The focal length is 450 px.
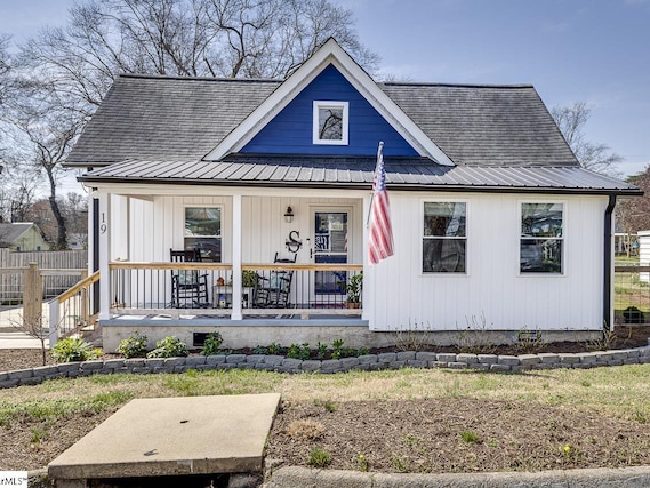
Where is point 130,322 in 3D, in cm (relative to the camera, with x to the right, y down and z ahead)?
(-345, 140, 811)

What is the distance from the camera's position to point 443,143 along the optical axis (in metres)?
11.0

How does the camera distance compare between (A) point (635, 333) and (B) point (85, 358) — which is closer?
(B) point (85, 358)

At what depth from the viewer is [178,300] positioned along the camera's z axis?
9013mm

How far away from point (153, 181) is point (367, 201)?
3.74 m

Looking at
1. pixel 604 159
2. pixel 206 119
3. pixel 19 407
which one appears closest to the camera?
pixel 19 407

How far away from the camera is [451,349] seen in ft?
26.1

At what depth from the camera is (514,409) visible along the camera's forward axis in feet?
16.2

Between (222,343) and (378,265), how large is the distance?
3.15m

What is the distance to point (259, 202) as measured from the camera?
10.2 m

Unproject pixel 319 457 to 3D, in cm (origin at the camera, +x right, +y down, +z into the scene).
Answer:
(-5, 179, 375)

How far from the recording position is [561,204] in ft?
27.3

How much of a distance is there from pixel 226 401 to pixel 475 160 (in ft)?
26.2

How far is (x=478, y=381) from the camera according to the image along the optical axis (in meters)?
6.38

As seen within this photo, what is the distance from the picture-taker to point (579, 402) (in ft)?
17.1

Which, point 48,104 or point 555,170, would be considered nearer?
point 555,170

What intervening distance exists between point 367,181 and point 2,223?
35695 mm

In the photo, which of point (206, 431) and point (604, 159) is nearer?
point (206, 431)

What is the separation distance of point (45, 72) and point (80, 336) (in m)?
21.2

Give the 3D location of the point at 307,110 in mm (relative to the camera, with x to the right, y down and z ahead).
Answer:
(-371, -2937, 9870)

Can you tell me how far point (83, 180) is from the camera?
774cm

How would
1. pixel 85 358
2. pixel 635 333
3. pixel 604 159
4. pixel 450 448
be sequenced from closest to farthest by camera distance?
pixel 450 448 → pixel 85 358 → pixel 635 333 → pixel 604 159

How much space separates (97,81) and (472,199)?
944 inches
